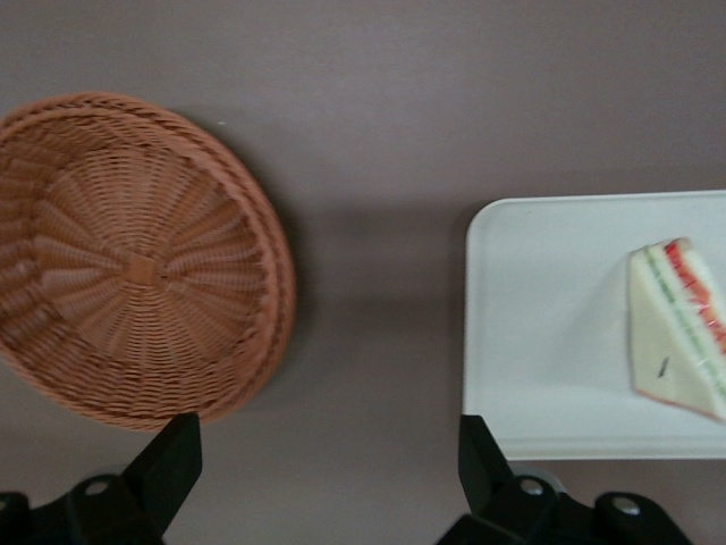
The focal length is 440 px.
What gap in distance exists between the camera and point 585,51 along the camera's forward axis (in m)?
0.345

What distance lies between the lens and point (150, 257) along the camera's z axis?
401 mm

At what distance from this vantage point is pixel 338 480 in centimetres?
48.2

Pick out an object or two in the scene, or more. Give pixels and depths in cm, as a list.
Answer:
- tray (545,330): 41.4 cm

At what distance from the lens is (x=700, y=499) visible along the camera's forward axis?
46.2 centimetres

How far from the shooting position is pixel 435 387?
0.441 meters

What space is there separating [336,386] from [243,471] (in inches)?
6.05

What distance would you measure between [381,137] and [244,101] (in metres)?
0.119

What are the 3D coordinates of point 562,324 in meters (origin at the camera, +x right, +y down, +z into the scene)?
(0.184, 0.043, 0.411)

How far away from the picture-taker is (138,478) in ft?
0.367

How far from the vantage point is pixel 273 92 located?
365 millimetres

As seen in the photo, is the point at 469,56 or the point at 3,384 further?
the point at 3,384

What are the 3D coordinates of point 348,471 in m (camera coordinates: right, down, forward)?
(-0.019, 0.210, 0.478)

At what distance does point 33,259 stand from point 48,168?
0.091 meters

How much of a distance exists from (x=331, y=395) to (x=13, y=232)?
32.7cm

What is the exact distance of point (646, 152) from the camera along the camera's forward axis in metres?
0.364

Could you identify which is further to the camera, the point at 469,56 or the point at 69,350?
the point at 69,350

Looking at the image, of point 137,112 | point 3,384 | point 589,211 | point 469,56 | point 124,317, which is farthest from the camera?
point 3,384
